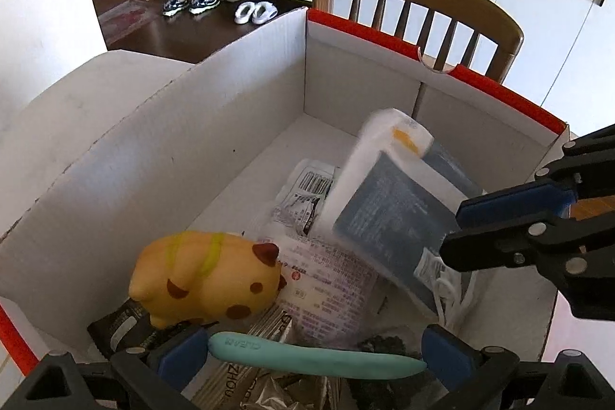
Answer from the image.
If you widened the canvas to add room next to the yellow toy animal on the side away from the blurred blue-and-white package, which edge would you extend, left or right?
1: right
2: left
2
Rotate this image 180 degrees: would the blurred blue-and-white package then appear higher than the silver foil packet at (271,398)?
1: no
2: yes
1
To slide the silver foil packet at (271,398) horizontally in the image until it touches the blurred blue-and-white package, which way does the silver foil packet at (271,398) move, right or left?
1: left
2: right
2
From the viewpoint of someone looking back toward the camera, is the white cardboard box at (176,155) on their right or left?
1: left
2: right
2
